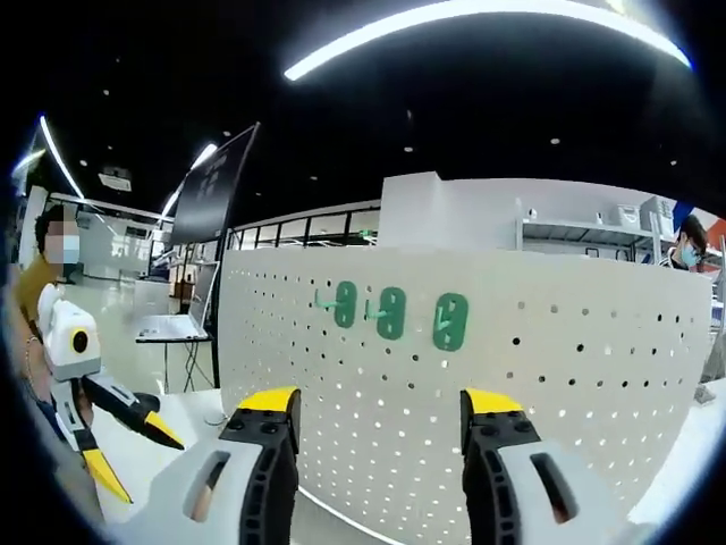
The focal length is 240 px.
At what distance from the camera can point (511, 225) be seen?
2.28 m

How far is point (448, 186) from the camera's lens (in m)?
2.74

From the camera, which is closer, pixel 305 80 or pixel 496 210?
pixel 305 80

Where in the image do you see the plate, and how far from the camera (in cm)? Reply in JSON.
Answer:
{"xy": [545, 375], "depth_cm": 13.2}

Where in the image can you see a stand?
(171, 328)

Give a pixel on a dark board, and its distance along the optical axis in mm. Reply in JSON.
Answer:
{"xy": [216, 187], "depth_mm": 577}

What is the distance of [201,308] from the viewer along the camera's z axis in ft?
2.19

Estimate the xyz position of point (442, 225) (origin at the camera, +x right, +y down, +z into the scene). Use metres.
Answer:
(0.779, -0.630, 2.687)

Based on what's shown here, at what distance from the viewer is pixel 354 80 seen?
1.62m

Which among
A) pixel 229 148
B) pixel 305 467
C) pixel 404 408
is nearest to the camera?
pixel 404 408

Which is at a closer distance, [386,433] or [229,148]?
[386,433]

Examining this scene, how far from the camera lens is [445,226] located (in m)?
2.70

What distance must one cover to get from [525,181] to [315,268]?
287.2 cm

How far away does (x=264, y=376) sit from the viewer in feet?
1.00

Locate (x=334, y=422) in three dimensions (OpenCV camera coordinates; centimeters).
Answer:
(-4.7, 15.8, 22.8)

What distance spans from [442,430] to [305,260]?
227mm

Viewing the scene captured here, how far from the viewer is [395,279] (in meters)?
0.20

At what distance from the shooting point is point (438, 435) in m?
0.17

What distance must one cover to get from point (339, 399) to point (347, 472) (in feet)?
0.34

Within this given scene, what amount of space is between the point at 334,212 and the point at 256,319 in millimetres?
4160
